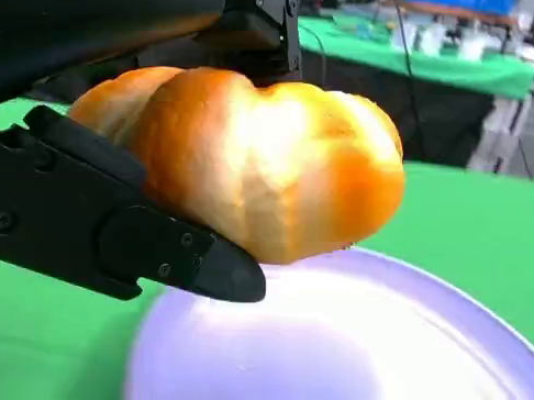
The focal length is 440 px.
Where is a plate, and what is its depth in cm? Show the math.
Pixel: (360, 334)
Endpoints: (143, 323), (507, 323)
Span in pixels = 507 − 143 = 364 px
Actual span ≈ 19.0 cm
Depth = focal length × actual span / span in pixels = 440 × 19.0 / 364 = 23.0 cm
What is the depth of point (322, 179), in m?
0.104
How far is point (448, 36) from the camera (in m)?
1.015
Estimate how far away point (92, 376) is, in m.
0.194
